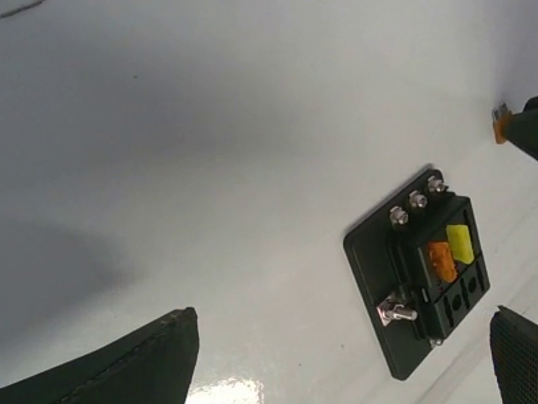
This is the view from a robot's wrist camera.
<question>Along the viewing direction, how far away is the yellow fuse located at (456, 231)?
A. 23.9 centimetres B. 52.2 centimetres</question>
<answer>A. 23.9 centimetres</answer>
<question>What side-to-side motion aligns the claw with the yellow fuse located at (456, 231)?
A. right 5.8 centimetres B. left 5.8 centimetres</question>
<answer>A. right 5.8 centimetres</answer>
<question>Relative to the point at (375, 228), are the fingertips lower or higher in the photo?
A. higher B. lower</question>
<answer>B. lower</answer>
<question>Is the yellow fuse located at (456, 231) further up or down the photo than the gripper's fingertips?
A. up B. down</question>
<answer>A. up</answer>
